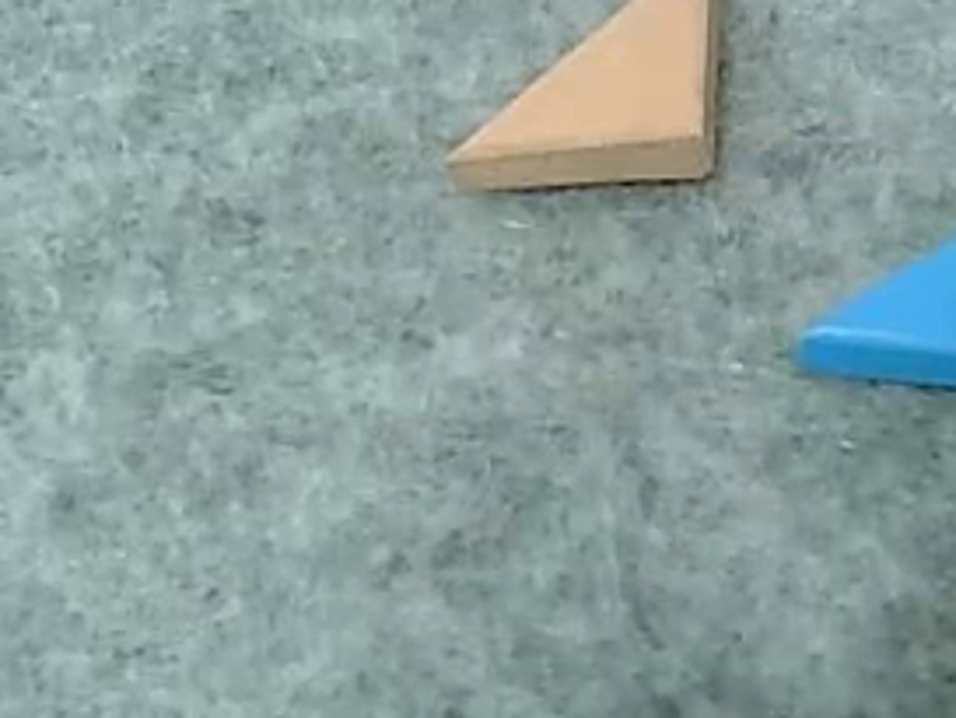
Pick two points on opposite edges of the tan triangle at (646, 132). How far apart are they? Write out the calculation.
True size ≈ 2.3 cm
Edge pixels: (574, 49), (686, 179)
Apparent size = sqrt((686 - 574)^2 + (179 - 49)^2) = 172 px
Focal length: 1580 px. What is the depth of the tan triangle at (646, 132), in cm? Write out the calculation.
Distance from the camera = focal length * true size / apparent size = 1580 * 2.3 / 172 = 21.1 cm
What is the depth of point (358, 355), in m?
0.203
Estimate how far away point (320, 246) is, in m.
0.211
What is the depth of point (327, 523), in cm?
19.2
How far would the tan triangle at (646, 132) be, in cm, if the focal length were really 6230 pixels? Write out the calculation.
Distance from the camera = focal length * true size / apparent size = 6230 * 2.3 / 172 = 83.3 cm
